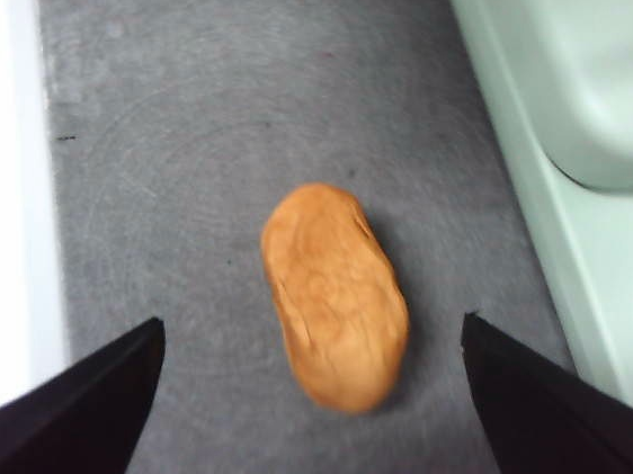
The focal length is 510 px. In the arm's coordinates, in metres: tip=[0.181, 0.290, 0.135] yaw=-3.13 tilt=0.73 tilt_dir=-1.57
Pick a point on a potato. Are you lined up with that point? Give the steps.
Potato: at (340, 305)
Going straight down, the gripper lands at: (312, 357)
Offset right in the picture ≈ 0.011 m
Offset up in the picture ≈ 0.019 m
Picture right, in the arm's axes = (cos(yaw), sin(yaw)) = (cos(-3.13), sin(-3.13)) = (-1.000, -0.012)
Picture up, in the arm's axes = (-sin(yaw), cos(yaw)) = (0.012, -1.000)
Move = offset right * picture right + offset up * picture up = 0.011 * (-1.000, -0.012) + 0.019 * (0.012, -1.000) = (-0.011, -0.019) m
Goal = tip + move = (0.181, 0.290) + (-0.011, -0.019) = (0.170, 0.271) m
Length of the move = sqrt((-0.011)^2 + (-0.019)^2) = 0.022 m
Lined up (within 0.02 m)? 0.022 >= 0.02, so no
